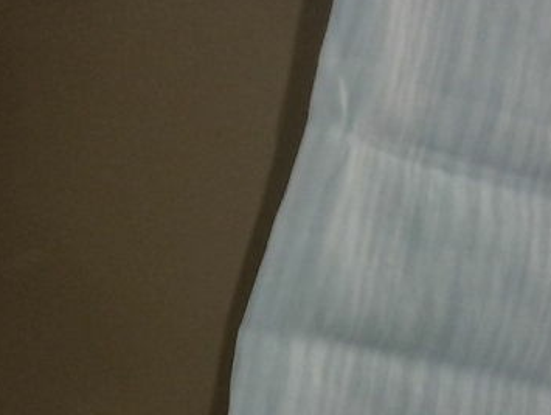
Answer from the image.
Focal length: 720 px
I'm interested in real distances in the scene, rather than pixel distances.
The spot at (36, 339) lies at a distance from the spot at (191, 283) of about 1.4 in.
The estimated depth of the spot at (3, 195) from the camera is 6.0 in.
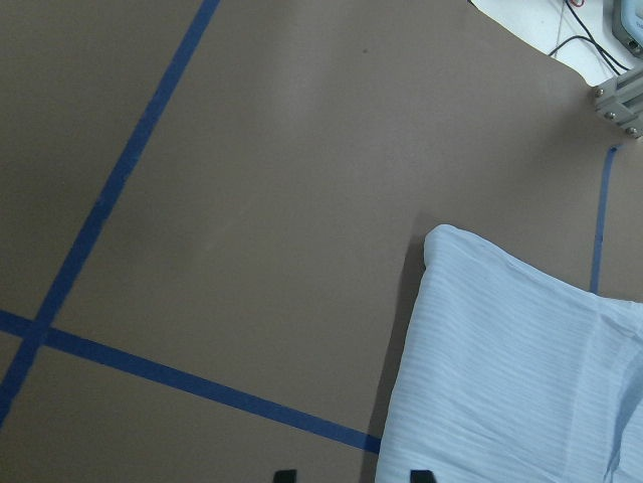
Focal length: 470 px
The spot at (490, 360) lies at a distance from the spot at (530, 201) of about 6.0 in.
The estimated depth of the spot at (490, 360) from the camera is 14.2 in.
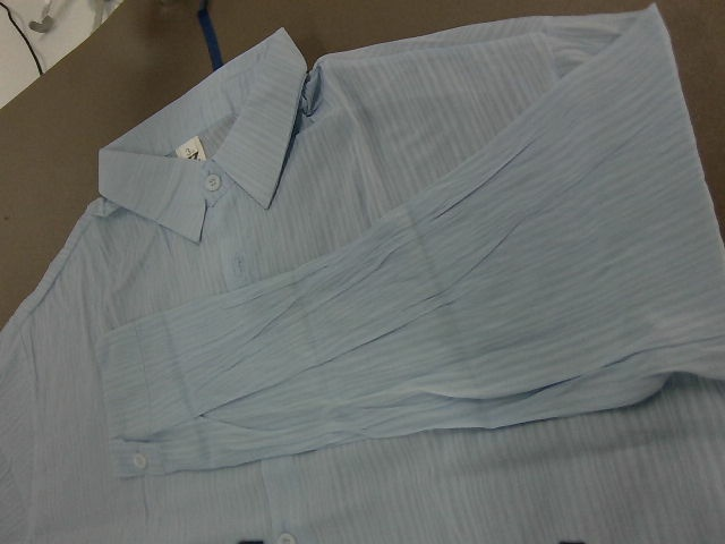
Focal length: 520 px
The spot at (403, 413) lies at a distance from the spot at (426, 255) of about 3.8 in.
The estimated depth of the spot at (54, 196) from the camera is 18.8 in.
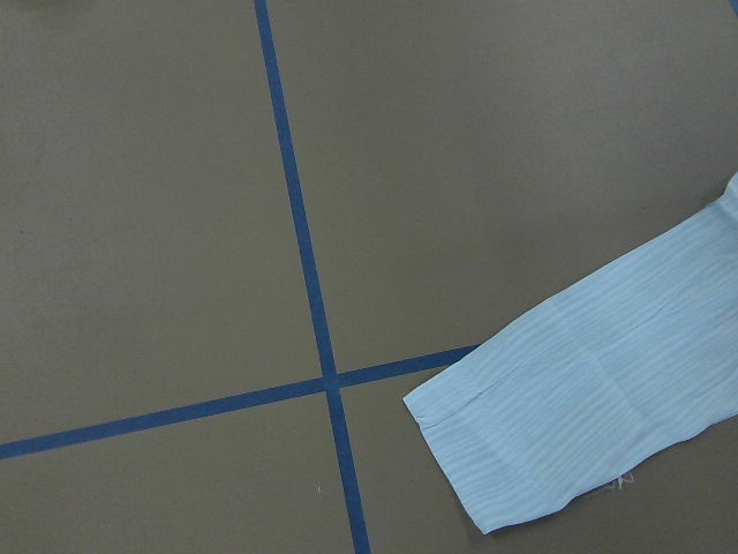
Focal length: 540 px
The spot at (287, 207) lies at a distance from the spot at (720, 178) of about 13.2 in.
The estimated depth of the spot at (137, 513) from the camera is 13.9 in.
